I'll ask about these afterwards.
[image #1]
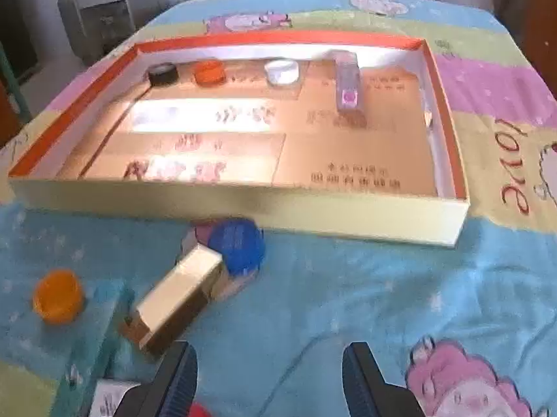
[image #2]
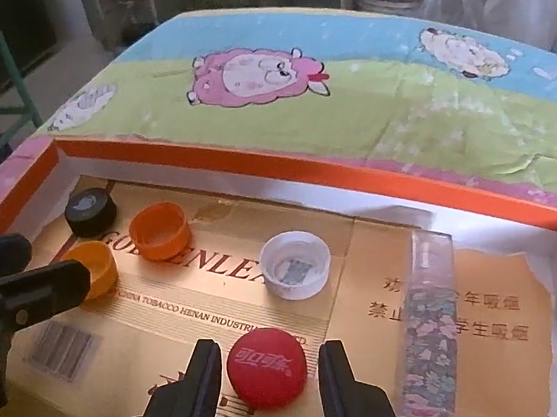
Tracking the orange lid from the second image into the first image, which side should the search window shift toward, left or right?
left
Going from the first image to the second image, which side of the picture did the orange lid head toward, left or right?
right
